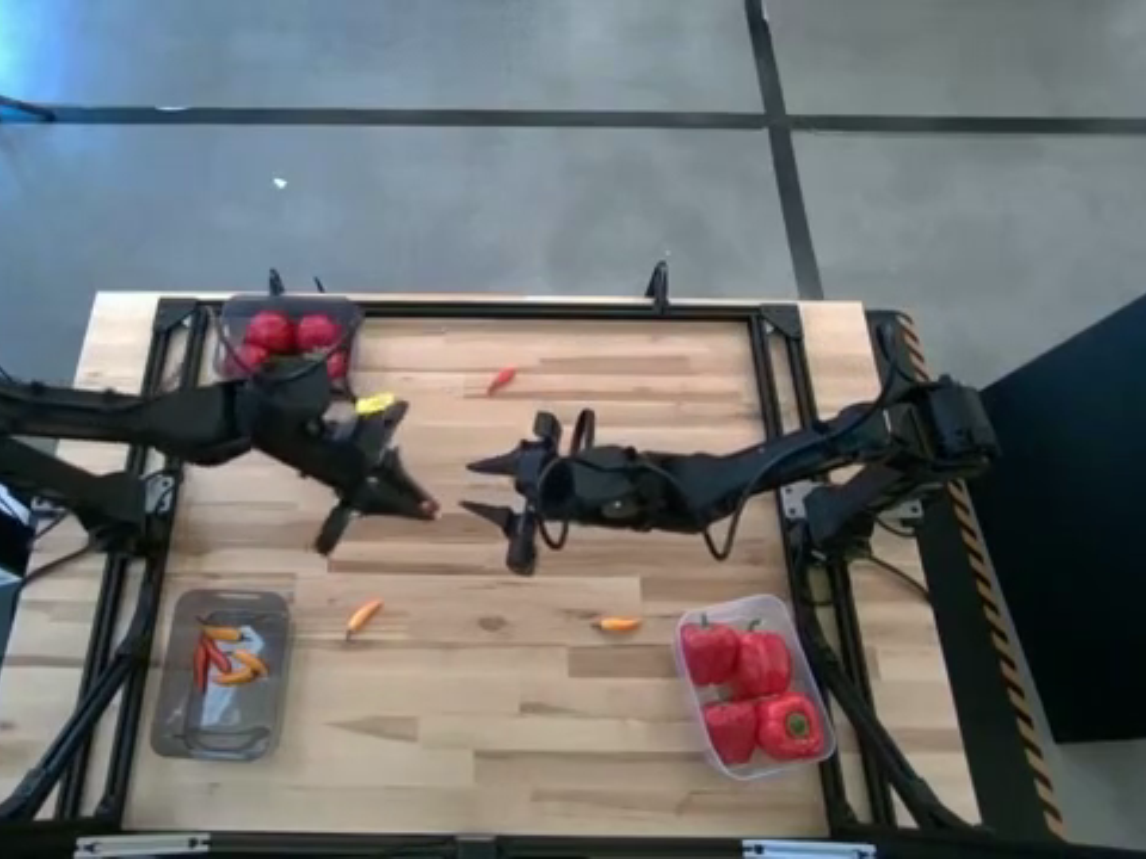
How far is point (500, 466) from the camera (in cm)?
87.4
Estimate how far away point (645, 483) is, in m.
0.743
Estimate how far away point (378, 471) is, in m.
0.808
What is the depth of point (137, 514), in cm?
91.7
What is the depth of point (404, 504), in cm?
79.0
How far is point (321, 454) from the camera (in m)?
0.762
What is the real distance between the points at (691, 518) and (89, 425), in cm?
58.8
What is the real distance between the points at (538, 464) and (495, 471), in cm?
11.7
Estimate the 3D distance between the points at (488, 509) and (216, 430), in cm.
30.5
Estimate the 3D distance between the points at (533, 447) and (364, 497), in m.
0.206
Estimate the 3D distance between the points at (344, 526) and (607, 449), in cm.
26.6
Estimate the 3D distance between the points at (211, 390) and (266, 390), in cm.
9.3
